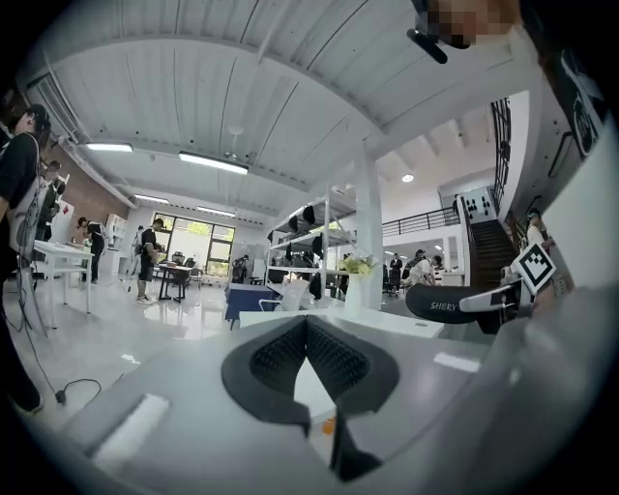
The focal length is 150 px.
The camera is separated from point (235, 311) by 175.4 cm.
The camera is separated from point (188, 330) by 158.8 cm.
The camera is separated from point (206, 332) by 171.6 cm.
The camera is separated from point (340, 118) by 158.4 cm.
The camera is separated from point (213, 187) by 342.7 cm.
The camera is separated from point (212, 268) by 459.7 cm.
